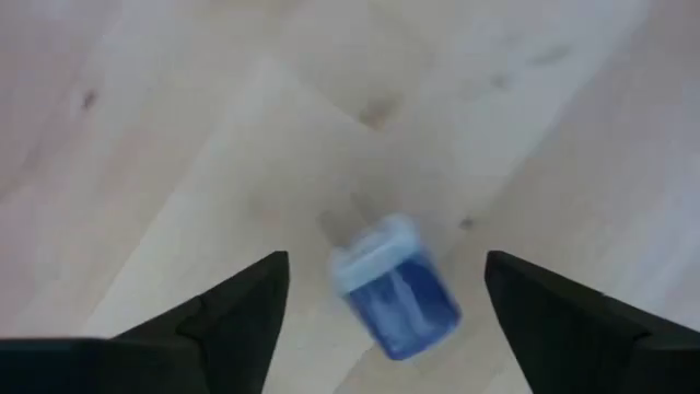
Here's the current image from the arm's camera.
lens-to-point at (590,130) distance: 12 centimetres.
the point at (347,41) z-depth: 12 centimetres.
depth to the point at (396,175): 12 centimetres.
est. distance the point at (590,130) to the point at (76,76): 18 centimetres.
